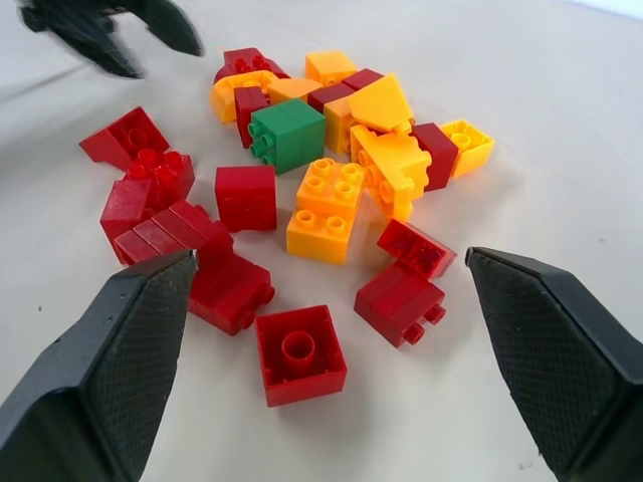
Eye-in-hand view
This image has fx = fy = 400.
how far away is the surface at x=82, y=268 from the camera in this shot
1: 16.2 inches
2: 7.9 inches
2
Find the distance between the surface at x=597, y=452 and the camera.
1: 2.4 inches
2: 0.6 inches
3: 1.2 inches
1
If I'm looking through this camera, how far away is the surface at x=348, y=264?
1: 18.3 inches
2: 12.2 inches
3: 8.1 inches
3
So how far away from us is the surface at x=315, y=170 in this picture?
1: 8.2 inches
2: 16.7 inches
1
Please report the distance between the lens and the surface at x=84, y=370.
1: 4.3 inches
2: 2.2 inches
2
